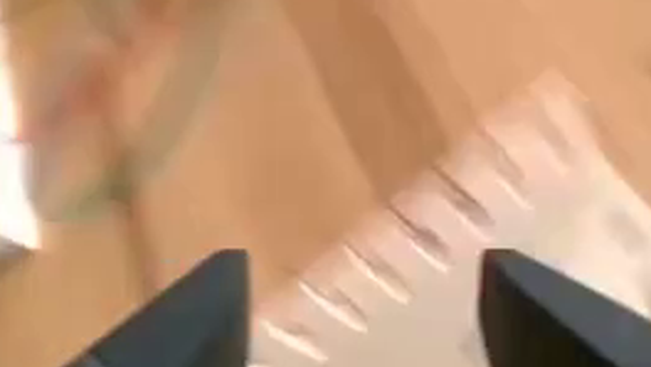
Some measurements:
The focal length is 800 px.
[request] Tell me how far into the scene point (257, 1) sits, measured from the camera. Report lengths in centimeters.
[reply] 29.3 centimeters
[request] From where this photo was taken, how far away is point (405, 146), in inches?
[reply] 9.8 inches
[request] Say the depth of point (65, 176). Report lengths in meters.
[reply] 0.303 meters
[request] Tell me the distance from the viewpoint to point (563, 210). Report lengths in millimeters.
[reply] 224 millimeters
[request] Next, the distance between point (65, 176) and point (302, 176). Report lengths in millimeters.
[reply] 101 millimeters
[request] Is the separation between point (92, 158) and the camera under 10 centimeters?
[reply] No
